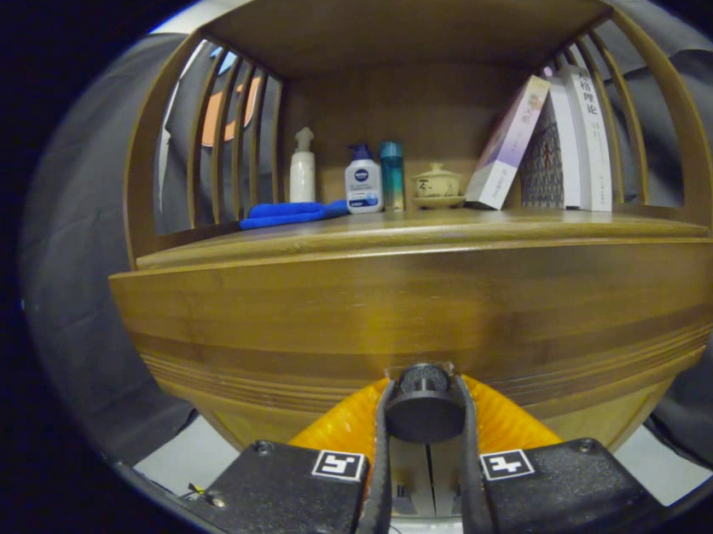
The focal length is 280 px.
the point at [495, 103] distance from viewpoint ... 0.378m
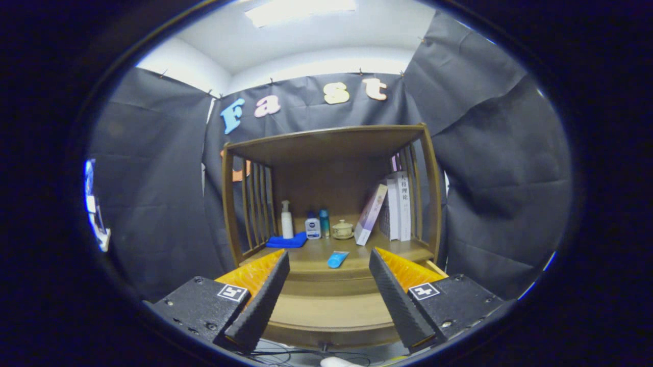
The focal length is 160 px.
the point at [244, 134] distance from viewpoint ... 1.058m
